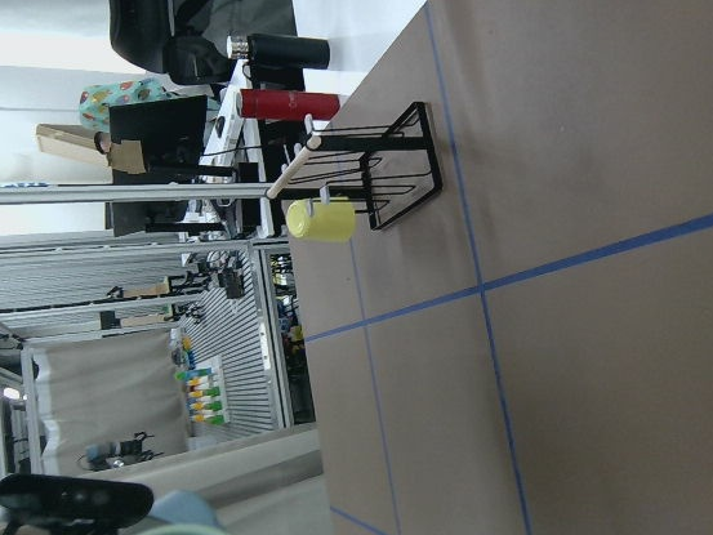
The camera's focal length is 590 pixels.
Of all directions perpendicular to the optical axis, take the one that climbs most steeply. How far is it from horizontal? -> around 68 degrees
